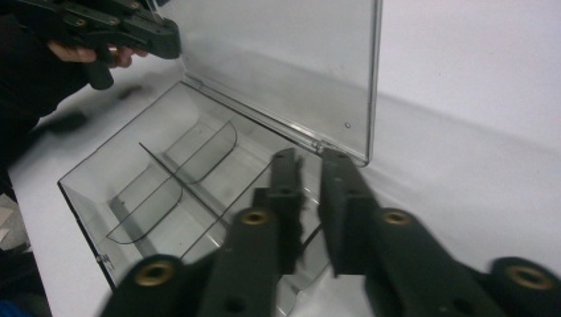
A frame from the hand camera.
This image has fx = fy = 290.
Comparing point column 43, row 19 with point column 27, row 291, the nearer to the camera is point column 43, row 19.
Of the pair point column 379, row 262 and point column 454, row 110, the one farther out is point column 454, row 110.
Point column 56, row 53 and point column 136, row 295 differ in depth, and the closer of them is point column 136, row 295.
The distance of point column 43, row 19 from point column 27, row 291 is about 248 mm.
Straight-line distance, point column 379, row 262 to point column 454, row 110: 179 mm.
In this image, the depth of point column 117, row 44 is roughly 221 mm.
